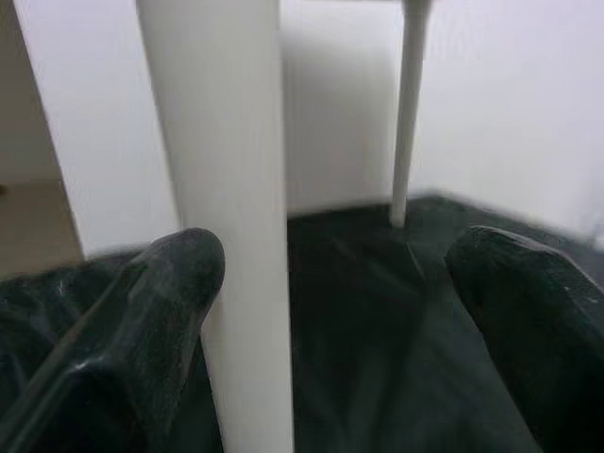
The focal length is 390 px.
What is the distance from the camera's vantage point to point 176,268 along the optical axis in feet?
0.244

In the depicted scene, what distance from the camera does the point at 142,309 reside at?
6.2cm

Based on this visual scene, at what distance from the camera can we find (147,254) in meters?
0.076

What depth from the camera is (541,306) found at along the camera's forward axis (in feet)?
0.213

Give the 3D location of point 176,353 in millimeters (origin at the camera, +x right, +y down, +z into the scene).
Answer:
(-23, 24, 70)

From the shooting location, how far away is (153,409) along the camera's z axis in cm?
6.2

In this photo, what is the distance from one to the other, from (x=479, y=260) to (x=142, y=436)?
73mm

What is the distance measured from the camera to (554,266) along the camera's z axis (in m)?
0.067

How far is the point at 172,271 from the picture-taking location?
0.240ft

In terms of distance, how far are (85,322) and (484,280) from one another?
0.077 m

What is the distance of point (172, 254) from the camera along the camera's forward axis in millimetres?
77

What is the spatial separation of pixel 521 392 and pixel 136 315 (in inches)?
2.77

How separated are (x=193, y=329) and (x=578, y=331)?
2.71 inches

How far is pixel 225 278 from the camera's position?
119 millimetres

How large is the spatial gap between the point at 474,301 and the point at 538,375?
0.077 ft

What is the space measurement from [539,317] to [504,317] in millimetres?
11

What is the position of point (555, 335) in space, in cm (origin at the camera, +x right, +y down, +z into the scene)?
(4.1, 1.8, 6.2)

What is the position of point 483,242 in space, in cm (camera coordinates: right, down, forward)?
(4.0, 0.4, 8.5)
